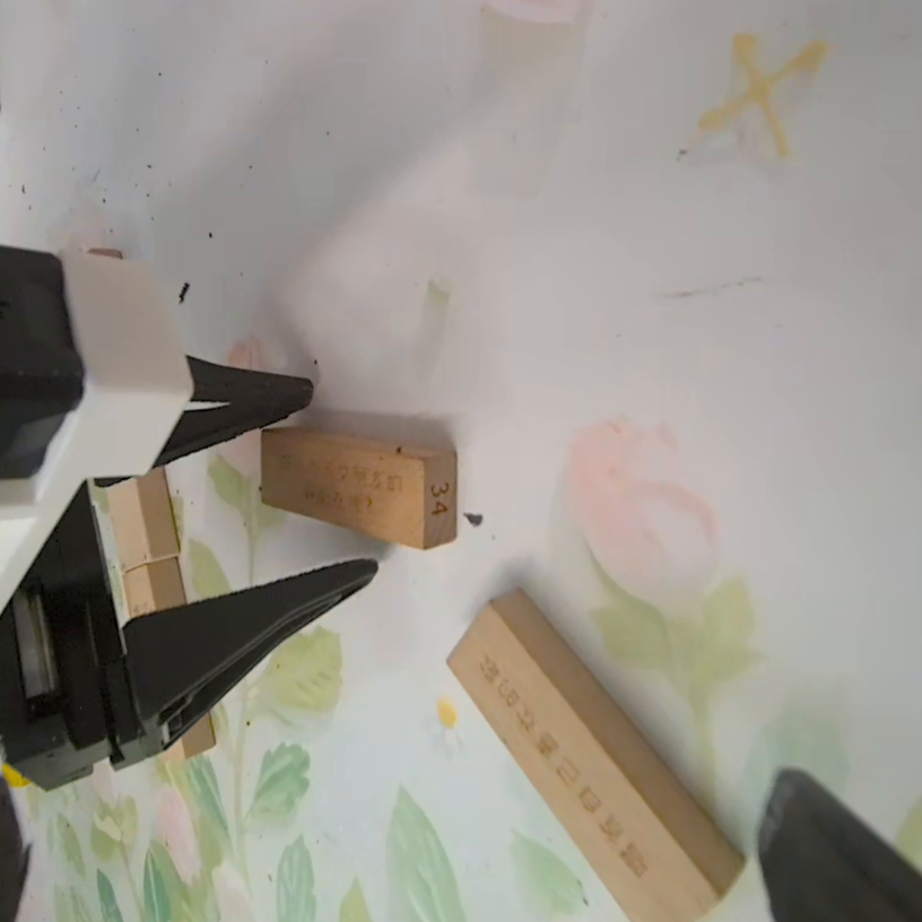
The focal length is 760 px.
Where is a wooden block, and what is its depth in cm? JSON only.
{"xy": [667, 862], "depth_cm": 16.6}
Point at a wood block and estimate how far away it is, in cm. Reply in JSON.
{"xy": [139, 542], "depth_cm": 32.6}
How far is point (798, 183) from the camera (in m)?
0.156
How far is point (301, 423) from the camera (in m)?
0.270
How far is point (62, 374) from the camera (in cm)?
12.3
